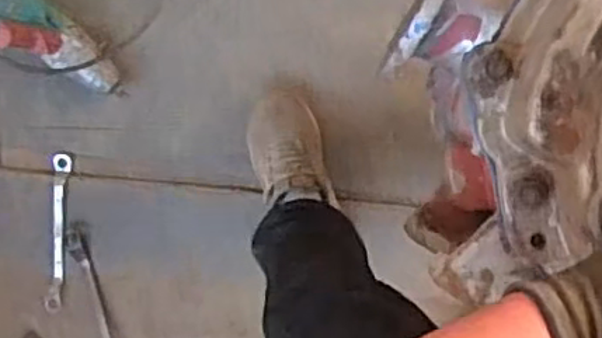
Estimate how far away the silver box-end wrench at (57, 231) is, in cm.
135.1
